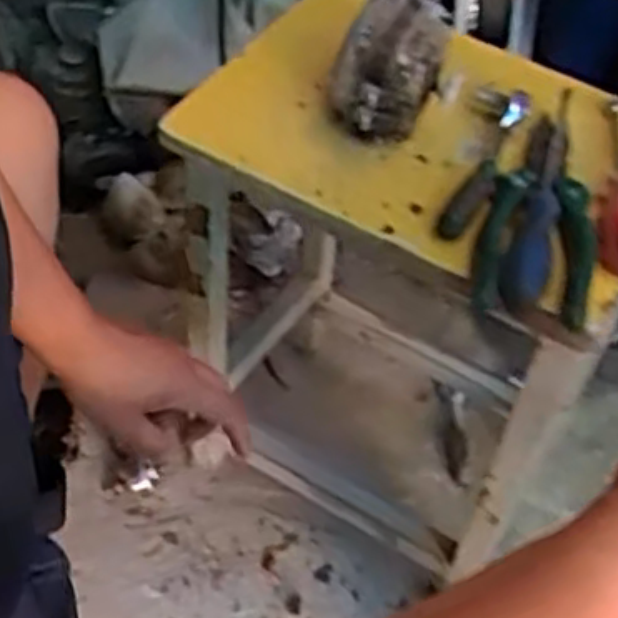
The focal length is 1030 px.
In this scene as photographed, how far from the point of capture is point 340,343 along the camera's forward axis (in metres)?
1.19

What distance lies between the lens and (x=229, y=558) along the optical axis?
3.180ft

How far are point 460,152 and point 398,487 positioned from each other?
0.45 metres

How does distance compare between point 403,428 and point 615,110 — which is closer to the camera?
point 615,110

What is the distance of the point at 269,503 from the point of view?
1014 mm

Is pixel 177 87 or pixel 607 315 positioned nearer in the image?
pixel 607 315

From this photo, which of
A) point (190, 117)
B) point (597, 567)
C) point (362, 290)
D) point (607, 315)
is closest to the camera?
point (597, 567)

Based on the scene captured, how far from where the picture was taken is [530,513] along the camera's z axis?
971mm

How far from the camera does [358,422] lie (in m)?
1.13

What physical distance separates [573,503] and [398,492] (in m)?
0.17

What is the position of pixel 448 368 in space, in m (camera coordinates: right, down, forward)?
(0.138, 0.060, 1.026)

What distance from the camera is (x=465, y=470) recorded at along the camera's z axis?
3.431 ft

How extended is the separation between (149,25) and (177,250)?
0.25 m

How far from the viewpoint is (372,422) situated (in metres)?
1.13

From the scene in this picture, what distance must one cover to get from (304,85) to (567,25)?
2.195 feet

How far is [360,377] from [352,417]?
53 mm

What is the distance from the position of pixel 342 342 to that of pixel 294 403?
99 mm

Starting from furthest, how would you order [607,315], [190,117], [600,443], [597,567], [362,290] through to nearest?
[362,290], [600,443], [190,117], [607,315], [597,567]

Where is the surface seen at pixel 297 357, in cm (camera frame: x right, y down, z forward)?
(-1.3, 5.4, 114.7)

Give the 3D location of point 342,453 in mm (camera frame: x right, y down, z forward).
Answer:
(35, 154, 1090)

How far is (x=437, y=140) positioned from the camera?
731 mm

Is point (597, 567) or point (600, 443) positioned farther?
point (600, 443)

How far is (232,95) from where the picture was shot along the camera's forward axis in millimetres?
740
